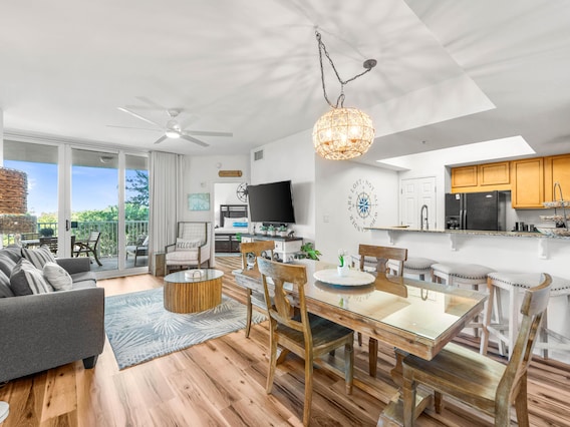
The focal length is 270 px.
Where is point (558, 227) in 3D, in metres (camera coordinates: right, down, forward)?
(2.50, 0.12, 2.48)

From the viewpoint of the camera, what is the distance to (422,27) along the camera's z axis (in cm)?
196

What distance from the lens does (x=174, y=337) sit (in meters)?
2.70

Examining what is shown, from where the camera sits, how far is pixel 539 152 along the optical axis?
435cm

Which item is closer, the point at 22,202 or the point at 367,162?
the point at 22,202

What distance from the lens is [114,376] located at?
2.09 metres

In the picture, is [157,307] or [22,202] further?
[157,307]

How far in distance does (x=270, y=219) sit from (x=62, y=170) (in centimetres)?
385

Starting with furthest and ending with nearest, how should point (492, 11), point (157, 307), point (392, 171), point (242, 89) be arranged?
point (392, 171) → point (157, 307) → point (242, 89) → point (492, 11)

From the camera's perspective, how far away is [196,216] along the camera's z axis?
6145 mm

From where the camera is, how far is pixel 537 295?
1.07 metres

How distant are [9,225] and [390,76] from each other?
4654mm

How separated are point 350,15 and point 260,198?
355 centimetres

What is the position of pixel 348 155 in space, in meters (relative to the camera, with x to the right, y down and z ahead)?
(0.54, -0.49, 2.28)

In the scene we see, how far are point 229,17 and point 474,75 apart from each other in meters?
1.83

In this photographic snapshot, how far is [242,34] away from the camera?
6.72 ft

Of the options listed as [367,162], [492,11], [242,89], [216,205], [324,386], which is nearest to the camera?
[492,11]

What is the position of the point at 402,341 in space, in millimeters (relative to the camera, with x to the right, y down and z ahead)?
(528, 573, 1207)

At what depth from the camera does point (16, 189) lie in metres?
1.60

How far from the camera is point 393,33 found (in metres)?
2.03

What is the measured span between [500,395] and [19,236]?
237 inches

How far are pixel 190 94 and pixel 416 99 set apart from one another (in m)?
2.59

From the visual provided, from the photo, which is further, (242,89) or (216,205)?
(216,205)
